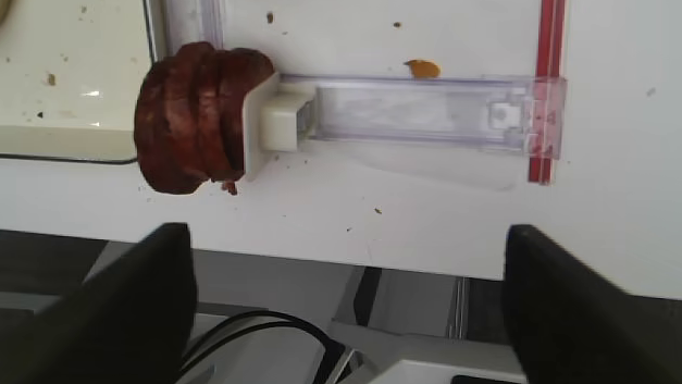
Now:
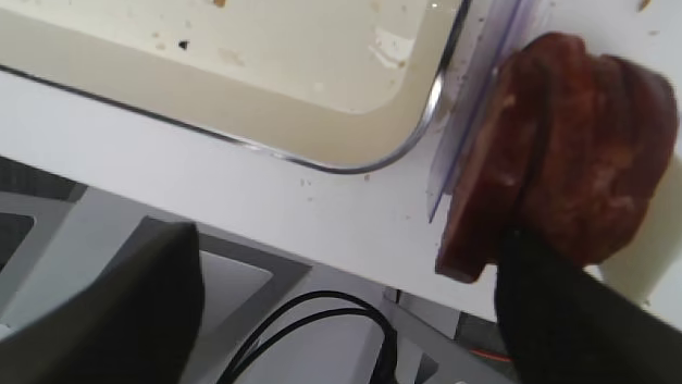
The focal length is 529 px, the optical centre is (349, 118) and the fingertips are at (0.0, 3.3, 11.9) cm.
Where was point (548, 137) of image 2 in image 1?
[165, 91]
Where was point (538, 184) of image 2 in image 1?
[165, 115]
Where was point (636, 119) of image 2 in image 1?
[221, 72]
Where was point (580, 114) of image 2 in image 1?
[181, 75]
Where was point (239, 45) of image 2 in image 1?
[69, 106]
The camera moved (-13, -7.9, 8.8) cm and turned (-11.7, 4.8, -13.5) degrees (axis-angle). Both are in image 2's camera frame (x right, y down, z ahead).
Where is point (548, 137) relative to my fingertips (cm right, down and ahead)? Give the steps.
In image 1: (165, 91)
Lens distortion: small
Corrected for the turn = (165, 91) rotated by (11.7, -4.8, 13.5) degrees = (131, -74)
Parallax in x = 131 − 548 = -417 px
Pixels from centre = 131 − 349 = -218 px
Depth = (focal length × move right − pixels from centre × move ahead) ÷ parallax = (529 × (-13) − (-218) × 8.8) ÷ (-417) = (-6877 − (-1918.4)) ÷ (-417) = -4958.6 ÷ (-417) = 11.9 cm
Right of the camera = (x − centre x) × depth ÷ focal length = (548 − 349) × 11.9 ÷ 529 = 4.5 cm
Down from the camera = (y − centre y) × depth ÷ focal length = (137 − 118) × 11.9 ÷ 529 = 0.4 cm
Offset = (right, down, depth) − fingertips = (4.5, 0.4, 11.9) − (0.0, 3.3, 11.9) = (4.5, -2.9, 0.0) cm
If I closed now, would that point be between the fingertips? no
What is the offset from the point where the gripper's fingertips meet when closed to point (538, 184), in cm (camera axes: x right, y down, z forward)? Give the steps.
In image 1: (165, 115)
Lens distortion: small
Corrected for the turn = (165, 115) rotated by (11.7, -4.8, 13.5) degrees = (127, -48)
Parallax in x = 127 − 538 = -411 px
Pixels from centre = 127 − 349 = -222 px
Depth = (focal length × move right − pixels from centre × move ahead) ÷ parallax = (529 × (-13) − (-222) × 8.8) ÷ (-411) = (-6877 − (-1953.6)) ÷ (-411) = -4923.4 ÷ (-411) = 12.0 cm
Right of the camera = (x − centre x) × depth ÷ focal length = (538 − 349) × 12.0 ÷ 529 = 4.3 cm
Down from the camera = (y − centre y) × depth ÷ focal length = (184 − 118) × 12.0 ÷ 529 = 1.5 cm
Offset = (right, down, depth) − fingertips = (4.3, 1.5, 12.0) − (0.0, 3.3, 11.9) = (4.3, -1.8, 0.1) cm
If I closed now, would that point be between the fingertips? maybe
